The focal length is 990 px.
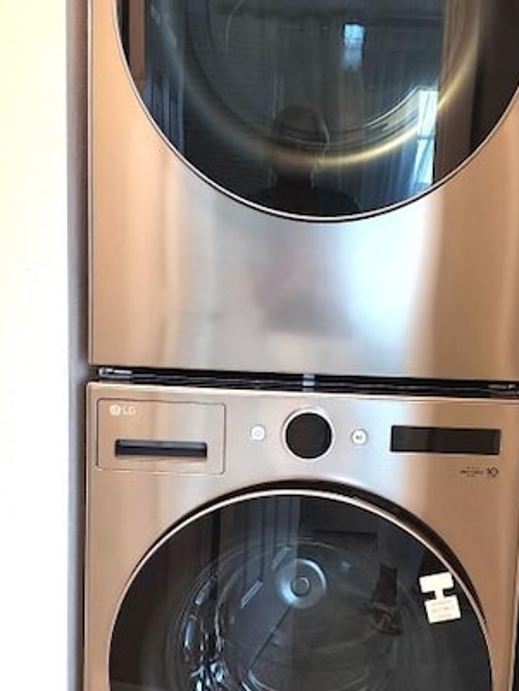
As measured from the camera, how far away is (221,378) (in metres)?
1.43

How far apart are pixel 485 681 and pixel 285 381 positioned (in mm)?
518

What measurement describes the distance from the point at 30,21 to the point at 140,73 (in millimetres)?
170

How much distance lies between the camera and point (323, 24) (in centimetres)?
134

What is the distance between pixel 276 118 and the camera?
4.45ft

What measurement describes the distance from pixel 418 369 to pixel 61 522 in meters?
0.57

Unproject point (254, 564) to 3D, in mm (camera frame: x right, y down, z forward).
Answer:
(-7, 313, 1404)

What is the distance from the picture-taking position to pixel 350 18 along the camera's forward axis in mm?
1334

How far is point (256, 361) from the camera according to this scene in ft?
4.60

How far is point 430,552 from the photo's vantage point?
137 centimetres

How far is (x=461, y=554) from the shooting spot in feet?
4.54

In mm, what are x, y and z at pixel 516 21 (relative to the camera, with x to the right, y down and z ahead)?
(340, -426, 1324)

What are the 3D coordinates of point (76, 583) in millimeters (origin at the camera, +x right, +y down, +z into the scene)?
(-278, 365, 1516)

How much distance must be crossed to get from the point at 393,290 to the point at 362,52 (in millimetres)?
317

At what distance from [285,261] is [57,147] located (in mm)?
351

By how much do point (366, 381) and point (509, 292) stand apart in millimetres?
239

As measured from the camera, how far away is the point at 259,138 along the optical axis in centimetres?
136

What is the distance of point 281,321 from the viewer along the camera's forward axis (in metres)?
1.39
